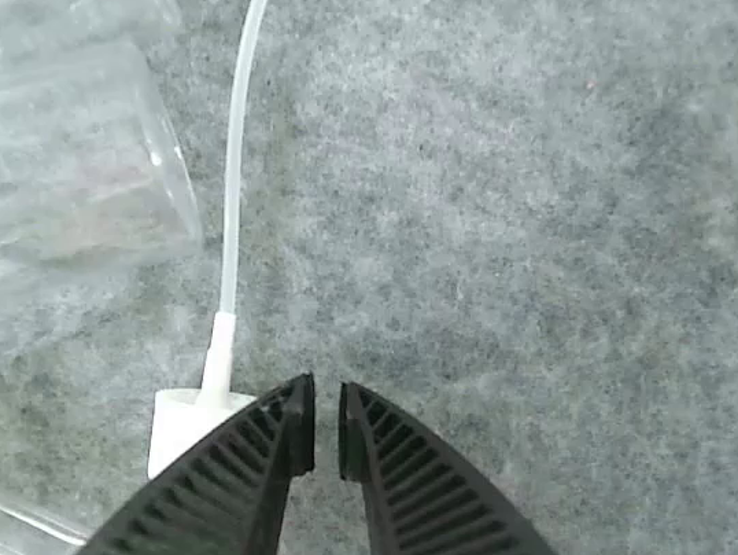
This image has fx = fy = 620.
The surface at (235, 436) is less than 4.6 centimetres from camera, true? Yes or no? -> no
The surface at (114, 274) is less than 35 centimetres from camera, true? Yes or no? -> yes
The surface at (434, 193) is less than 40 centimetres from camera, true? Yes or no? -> yes
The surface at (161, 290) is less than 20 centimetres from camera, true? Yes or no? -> yes
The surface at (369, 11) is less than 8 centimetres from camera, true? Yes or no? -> no
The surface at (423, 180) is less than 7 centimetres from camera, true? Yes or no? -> no
